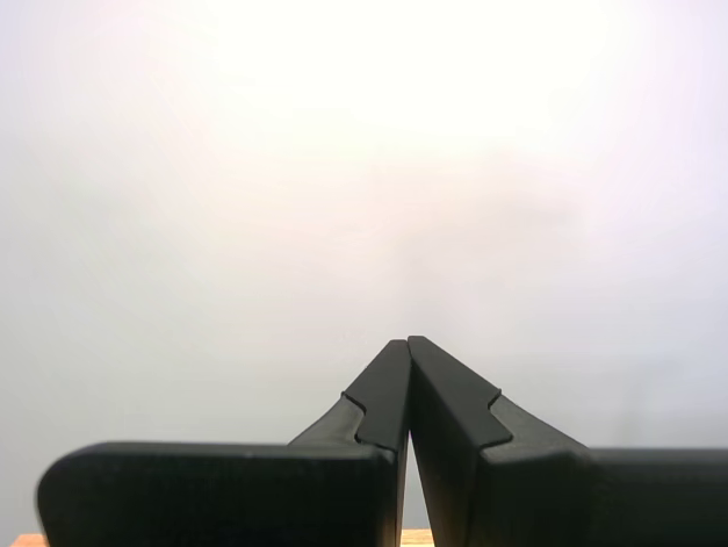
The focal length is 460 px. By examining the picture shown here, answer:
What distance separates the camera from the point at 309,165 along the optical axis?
85.8cm

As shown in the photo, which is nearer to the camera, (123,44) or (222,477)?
(222,477)

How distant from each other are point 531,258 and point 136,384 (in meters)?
0.855

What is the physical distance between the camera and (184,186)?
85.5 centimetres

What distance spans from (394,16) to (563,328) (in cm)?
70.0

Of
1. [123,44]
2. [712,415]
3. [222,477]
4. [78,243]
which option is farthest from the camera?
[712,415]

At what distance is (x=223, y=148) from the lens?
0.843 m

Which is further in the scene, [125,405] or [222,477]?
[125,405]

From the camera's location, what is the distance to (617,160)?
0.881m

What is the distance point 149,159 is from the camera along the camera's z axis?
0.841 meters

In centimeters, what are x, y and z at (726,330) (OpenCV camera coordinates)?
(78.9, 12.4, 98.4)

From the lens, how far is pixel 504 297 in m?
0.942

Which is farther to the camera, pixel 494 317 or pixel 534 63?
pixel 494 317

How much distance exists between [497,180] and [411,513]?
77.5 cm

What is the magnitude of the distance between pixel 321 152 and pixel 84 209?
1.514ft

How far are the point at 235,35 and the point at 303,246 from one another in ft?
1.297

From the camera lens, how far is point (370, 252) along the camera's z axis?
0.905 metres

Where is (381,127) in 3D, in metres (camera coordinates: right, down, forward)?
(0.032, -0.272, 0.848)

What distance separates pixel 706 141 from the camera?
0.879 metres

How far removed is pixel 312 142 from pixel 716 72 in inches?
30.22

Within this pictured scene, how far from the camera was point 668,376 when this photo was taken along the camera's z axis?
3.308ft

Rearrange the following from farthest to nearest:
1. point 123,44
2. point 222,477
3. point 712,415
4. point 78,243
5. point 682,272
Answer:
point 712,415, point 682,272, point 78,243, point 123,44, point 222,477

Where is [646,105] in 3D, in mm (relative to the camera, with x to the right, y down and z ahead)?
(535, -319, 858)
